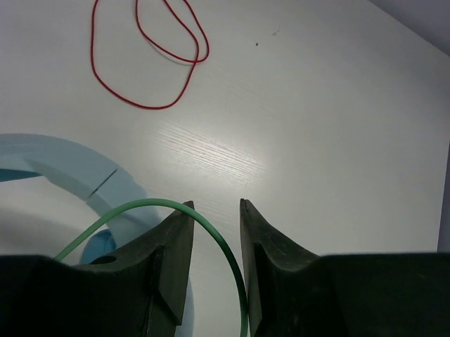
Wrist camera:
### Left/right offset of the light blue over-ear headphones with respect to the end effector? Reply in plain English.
Something like 71 millimetres left.

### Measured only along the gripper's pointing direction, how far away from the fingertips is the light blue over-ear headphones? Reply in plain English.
11 millimetres from the fingertips.

